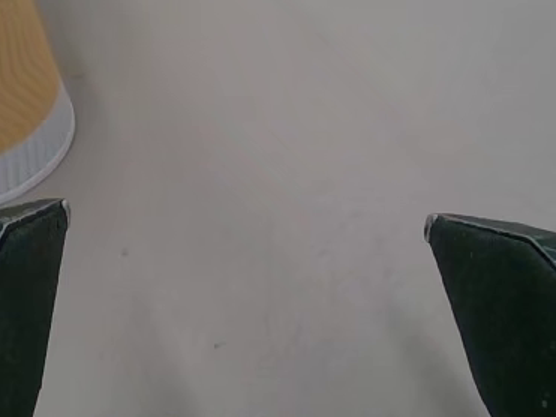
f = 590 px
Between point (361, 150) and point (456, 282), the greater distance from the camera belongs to point (361, 150).
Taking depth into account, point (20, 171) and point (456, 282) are 15.1 centimetres apart.
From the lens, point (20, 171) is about 19.3 centimetres away.
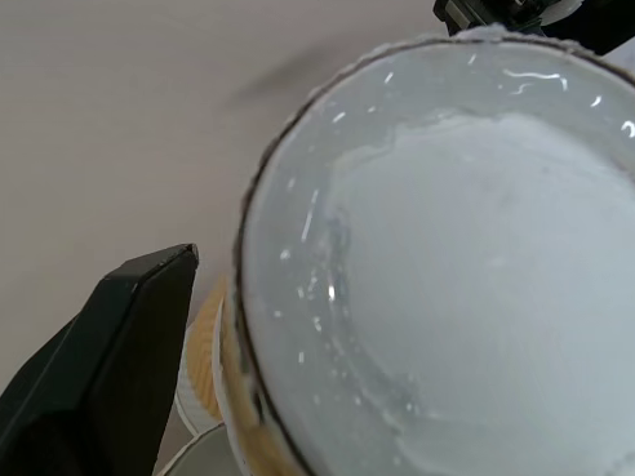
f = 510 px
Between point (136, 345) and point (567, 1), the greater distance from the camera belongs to point (567, 1).
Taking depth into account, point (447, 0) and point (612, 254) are 18.3 centimetres apart.
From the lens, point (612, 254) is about 7.5 centimetres away.
